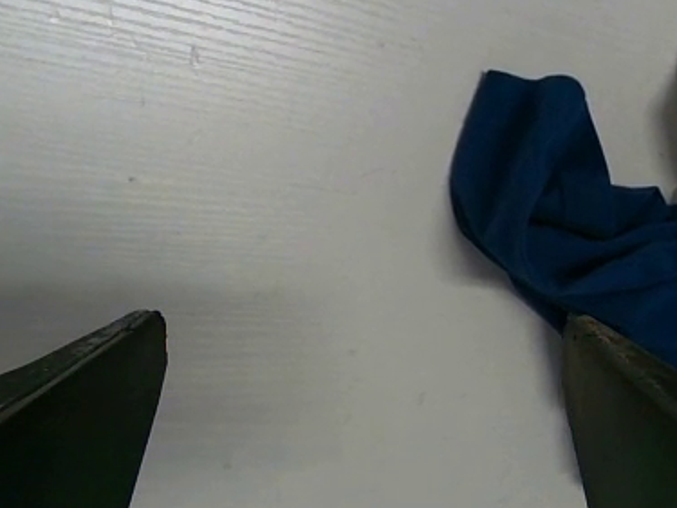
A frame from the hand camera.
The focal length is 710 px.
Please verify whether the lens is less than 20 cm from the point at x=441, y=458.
No
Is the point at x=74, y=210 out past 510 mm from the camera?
No
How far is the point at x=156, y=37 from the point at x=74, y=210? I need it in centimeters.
From the point at x=156, y=37 to the point at x=74, y=210 it is 7.1 cm.
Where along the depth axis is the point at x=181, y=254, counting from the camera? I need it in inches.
The range from the camera to the point at x=181, y=254 is 11.3 in.
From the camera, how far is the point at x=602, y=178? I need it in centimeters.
The camera is separated from the point at x=602, y=178 by 32.7 cm.
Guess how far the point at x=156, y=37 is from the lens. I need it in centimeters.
The point at x=156, y=37 appears at a camera distance of 26.5 cm.
